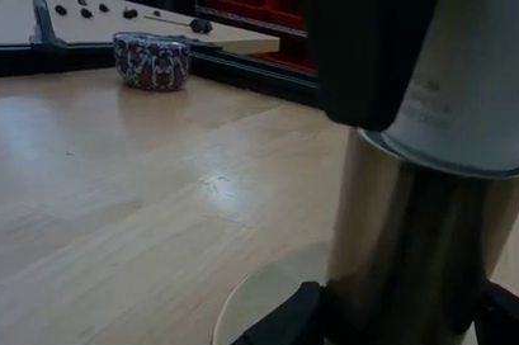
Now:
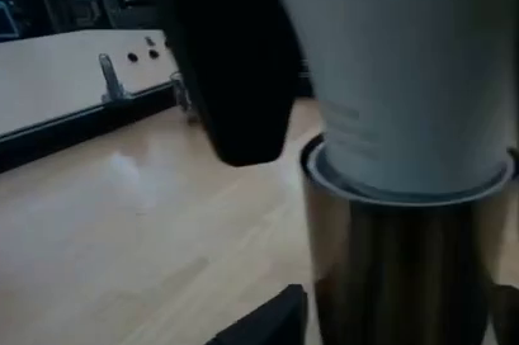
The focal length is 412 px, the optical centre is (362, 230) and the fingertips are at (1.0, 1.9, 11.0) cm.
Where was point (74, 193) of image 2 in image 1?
out of view
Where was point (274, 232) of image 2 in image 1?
[210, 191]
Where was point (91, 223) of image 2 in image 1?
[3, 151]
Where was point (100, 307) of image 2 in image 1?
[15, 221]
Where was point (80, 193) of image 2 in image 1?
out of view
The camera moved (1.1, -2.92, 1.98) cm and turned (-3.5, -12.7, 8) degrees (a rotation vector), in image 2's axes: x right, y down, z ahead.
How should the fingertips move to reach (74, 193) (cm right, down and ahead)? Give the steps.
Same point in image 1: out of view, so can't triangulate
Depth by eye ≈ 27.3 cm
Right of the camera ≈ -19.4 cm
Down from the camera ≈ -2.5 cm
Offset = (right, down, depth) − fingertips = (-19.4, -2.5, 27.3) − (1.0, 1.9, 11.0) = (-20.4, -4.4, 16.3) cm
Between the fingers? no
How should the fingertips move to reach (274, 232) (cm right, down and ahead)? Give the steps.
Same point in image 1: (210, 191)
Lens distortion: small
Without the rotation = (210, 191) rotated by (3.5, 12.7, -8) degrees = (301, 183)
Disparity in y = 183 − 232 = -49 px
Pixels from centre = 183 − 230 = -47 px
Depth = (focal length × move down − pixels from centre × move ahead) / disparity = (412 × (-2.92) − (-47) × 1.98) / (-49) = (-1203.04 − (-93.06)) / (-49) = -1109.98 / (-49) = 22.7 cm
Right of the camera = (x − centre x) × depth / focal length = (274 − 362) × 22.7 / 412 = -4.8 cm
Down from the camera = (y − centre y) × depth / focal length = (232 − 230) × 22.7 / 412 = 0.1 cm
Offset = (right, down, depth) − fingertips = (-4.8, 0.1, 22.7) − (1.0, 1.9, 11.0) = (-5.8, -1.8, 11.7) cm
Between the fingers? no
